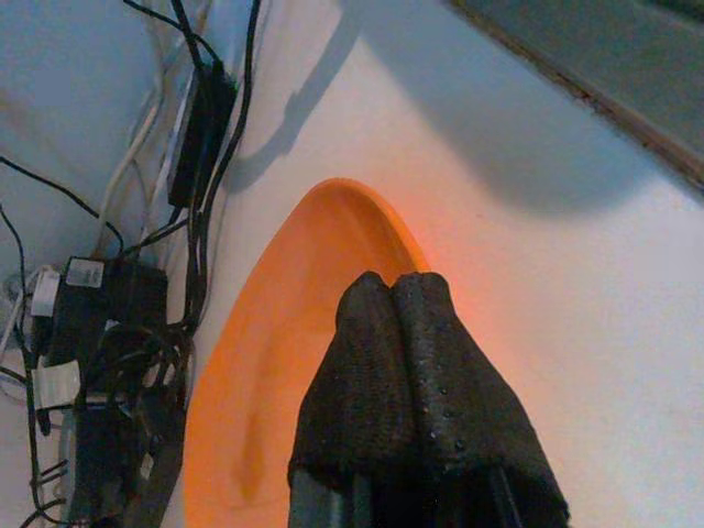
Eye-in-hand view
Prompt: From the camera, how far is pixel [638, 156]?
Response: 3.7 inches

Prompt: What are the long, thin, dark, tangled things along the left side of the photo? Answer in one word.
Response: Cables

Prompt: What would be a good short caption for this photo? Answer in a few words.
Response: Robot gripper at an orange bowl's rim

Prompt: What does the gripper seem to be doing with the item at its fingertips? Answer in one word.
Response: Grasping

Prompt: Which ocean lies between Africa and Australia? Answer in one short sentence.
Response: The Indian Ocean lies between Africa and Australia.

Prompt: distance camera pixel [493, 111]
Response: 5.2 inches

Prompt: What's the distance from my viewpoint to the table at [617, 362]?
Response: 3.7 inches

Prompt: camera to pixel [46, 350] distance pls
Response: 18.3 inches

